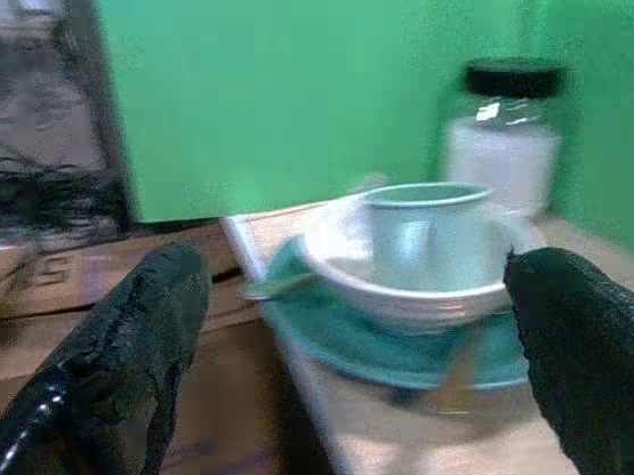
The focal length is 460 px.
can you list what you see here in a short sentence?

there's a pale cup, a white bowl, a teal plate, a jar with a black lid, some cardboard and a green backdrop.

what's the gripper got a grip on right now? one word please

nothing

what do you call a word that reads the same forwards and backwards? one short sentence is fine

it's called a palindrome.

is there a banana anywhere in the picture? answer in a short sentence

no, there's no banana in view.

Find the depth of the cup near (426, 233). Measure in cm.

26.0 centimetres

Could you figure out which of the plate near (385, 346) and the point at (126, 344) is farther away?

The plate near (385, 346)

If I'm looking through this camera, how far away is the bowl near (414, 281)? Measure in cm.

26.3 centimetres

